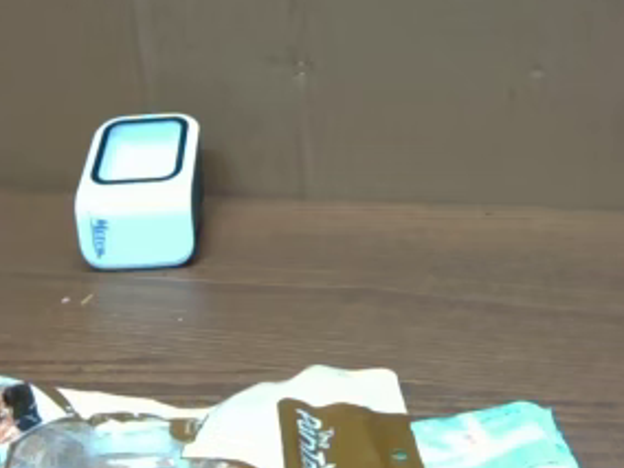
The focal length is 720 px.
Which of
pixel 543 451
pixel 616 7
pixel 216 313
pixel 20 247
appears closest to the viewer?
pixel 543 451

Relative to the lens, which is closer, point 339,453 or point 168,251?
point 339,453

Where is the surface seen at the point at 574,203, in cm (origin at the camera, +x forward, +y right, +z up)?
(59.9, 21.7, 2.6)

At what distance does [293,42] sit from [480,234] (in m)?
0.220

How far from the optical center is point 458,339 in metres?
0.445

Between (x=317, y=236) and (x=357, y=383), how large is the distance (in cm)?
22.8

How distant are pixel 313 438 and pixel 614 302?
25.4 centimetres

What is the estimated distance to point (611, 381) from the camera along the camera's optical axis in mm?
400

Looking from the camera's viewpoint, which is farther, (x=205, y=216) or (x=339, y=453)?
(x=205, y=216)

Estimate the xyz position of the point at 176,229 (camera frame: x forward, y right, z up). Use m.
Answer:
(0.535, -0.102, 0.003)

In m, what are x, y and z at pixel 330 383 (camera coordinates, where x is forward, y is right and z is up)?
(0.368, 0.009, -0.077)

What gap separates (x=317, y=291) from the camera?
508 mm

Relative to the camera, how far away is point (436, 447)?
1.075 feet

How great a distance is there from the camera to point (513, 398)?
393mm

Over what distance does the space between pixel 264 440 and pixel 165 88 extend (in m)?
0.408

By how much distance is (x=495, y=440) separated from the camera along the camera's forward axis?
1.067 feet

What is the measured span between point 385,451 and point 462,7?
367mm

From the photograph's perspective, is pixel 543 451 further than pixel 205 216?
No

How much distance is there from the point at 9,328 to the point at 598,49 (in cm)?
47.4

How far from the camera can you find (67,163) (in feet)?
2.324

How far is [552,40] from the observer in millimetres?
546

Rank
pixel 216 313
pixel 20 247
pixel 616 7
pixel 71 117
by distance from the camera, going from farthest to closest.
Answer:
pixel 71 117 > pixel 20 247 > pixel 616 7 > pixel 216 313

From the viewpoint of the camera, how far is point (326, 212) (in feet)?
2.074
